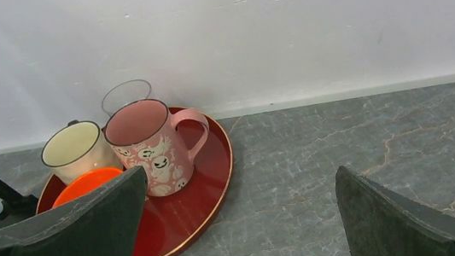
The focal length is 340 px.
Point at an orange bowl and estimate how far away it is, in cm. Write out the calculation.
Position in the image: (91, 179)
Opposite edges: (55, 201), (113, 167)
Apparent size = sqrt((113 - 55)^2 + (201 - 167)^2) = 67 px
True size: about 8.5 cm
Depth = focal length * true size / apparent size = 340 * 8.5 / 67 = 43.1 cm
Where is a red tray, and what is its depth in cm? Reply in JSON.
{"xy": [175, 219], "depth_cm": 44.9}
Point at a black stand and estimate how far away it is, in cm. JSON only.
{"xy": [20, 206], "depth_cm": 51.1}
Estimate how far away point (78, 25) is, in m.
0.501
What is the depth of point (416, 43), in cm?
52.4
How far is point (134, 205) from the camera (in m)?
0.133
